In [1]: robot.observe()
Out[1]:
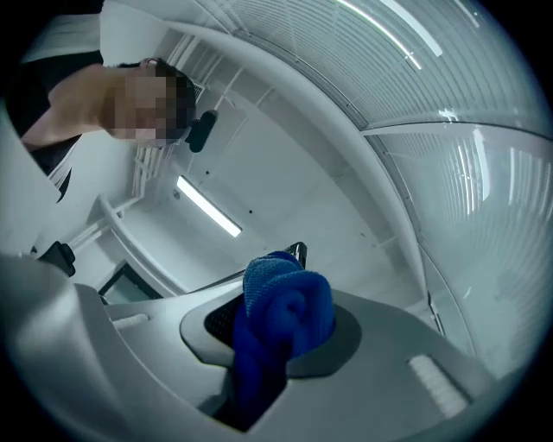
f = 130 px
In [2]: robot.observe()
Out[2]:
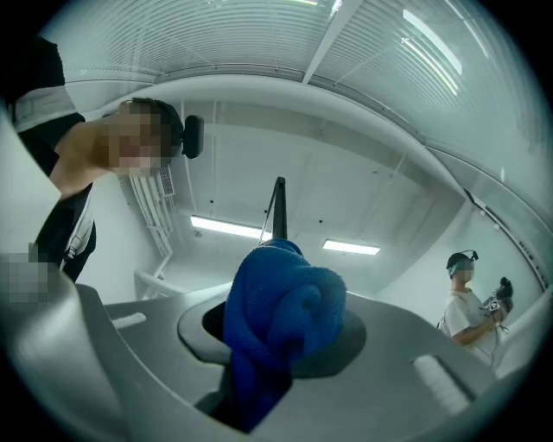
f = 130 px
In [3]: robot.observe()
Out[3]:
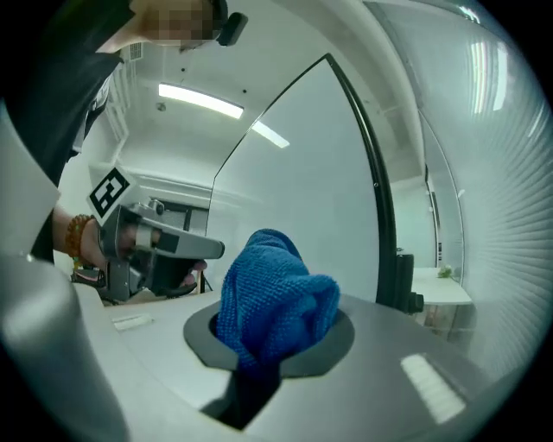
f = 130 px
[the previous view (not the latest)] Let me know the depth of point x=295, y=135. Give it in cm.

About 154 cm

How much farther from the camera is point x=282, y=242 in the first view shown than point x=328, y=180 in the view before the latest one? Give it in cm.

47 cm

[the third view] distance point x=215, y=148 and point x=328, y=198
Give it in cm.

About 298 cm

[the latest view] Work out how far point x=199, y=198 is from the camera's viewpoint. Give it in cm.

About 241 cm

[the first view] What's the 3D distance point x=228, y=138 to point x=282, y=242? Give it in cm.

About 191 cm

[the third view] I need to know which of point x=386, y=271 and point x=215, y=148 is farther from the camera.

Point x=215, y=148

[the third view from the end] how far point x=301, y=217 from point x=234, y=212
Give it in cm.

About 116 cm

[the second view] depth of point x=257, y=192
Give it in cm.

About 206 cm

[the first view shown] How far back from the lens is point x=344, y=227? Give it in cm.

About 193 cm

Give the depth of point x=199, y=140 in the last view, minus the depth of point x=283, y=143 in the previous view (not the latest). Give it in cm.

65 cm

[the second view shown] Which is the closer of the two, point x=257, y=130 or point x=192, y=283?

Point x=257, y=130

